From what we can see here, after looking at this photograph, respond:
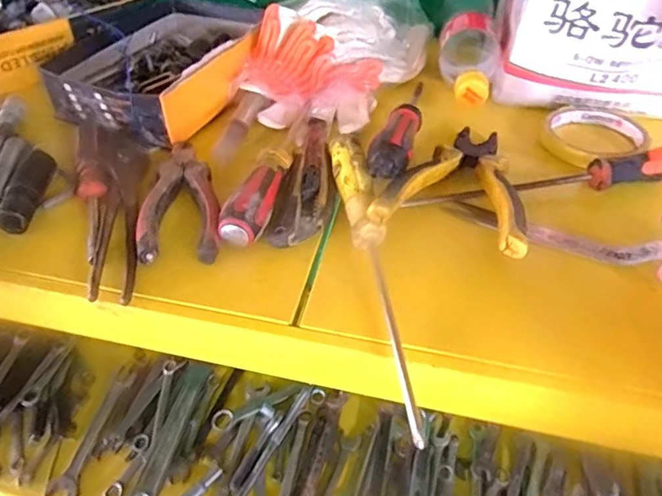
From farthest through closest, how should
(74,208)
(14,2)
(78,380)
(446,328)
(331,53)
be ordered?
(78,380), (14,2), (331,53), (74,208), (446,328)

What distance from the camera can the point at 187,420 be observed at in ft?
2.691

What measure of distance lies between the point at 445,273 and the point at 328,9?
30.6 centimetres

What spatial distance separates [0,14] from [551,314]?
2.106 ft

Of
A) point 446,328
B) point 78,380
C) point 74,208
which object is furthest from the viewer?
point 78,380

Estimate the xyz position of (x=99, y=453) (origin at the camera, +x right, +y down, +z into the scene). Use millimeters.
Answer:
(-358, 318, 786)

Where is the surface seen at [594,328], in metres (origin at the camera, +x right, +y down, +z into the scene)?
(0.165, 0.050, 0.329)

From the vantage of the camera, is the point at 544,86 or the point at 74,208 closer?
the point at 74,208

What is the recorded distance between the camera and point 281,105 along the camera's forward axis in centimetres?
51.8

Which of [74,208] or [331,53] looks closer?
[74,208]

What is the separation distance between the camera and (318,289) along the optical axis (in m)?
0.352

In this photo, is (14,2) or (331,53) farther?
(14,2)

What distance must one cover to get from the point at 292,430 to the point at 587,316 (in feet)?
1.938

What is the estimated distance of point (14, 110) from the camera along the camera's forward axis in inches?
18.84

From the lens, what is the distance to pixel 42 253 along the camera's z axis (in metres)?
0.382

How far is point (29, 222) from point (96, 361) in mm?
572

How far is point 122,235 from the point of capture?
375 millimetres

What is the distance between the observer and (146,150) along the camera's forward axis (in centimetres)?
45.6

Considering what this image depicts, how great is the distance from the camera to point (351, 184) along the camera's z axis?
0.391 m

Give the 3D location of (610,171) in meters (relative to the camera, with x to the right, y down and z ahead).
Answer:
(0.221, -0.060, 0.416)

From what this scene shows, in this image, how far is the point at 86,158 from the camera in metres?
0.421

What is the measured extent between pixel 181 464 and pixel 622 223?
0.677m

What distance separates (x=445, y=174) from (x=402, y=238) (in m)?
0.082
